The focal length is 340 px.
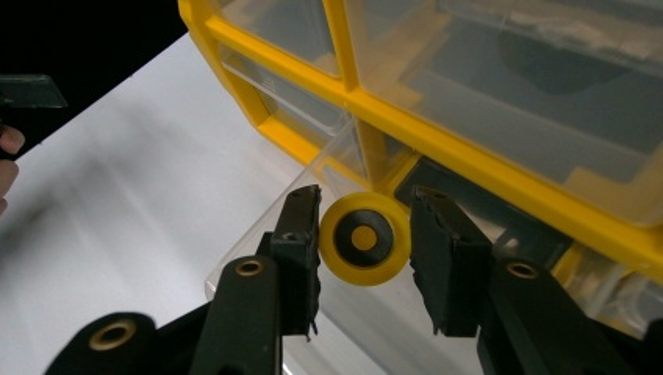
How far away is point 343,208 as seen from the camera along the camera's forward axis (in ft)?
0.290

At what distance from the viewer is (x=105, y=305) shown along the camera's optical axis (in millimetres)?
269

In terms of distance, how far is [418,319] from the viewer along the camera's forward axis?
0.211 meters

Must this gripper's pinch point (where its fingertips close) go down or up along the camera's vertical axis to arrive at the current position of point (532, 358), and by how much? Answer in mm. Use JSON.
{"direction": "down", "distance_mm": 17}

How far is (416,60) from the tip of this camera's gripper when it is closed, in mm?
54

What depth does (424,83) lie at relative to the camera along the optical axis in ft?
0.395

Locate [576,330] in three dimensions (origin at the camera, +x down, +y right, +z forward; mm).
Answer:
(21, 36, 50)

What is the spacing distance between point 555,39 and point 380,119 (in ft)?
0.254

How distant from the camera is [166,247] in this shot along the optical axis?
0.283m

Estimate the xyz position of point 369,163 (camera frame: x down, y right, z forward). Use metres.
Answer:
(-0.014, 0.023, 0.200)

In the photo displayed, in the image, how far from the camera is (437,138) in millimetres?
134

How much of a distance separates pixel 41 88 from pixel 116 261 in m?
0.146

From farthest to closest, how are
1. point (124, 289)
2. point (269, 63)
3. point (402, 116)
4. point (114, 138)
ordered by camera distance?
point (114, 138)
point (124, 289)
point (269, 63)
point (402, 116)

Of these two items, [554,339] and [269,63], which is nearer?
[554,339]

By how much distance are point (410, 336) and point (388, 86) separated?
15.2 cm

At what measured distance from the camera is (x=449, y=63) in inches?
4.17

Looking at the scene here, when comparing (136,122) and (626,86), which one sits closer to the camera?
(626,86)

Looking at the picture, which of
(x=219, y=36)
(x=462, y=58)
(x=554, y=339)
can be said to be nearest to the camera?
(x=554, y=339)

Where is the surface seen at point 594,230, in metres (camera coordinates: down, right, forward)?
(0.013, 0.082, 0.105)

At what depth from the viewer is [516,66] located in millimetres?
90

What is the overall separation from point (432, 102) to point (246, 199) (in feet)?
0.659

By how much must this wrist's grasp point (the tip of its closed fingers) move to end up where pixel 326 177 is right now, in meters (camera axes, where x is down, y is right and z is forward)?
(-0.011, -0.011, 0.056)

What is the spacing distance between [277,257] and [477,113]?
83 mm

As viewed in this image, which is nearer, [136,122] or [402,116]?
[402,116]

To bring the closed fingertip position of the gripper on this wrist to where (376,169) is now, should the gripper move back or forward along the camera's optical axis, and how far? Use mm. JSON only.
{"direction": "forward", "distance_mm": 98}

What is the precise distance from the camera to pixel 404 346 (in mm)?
206
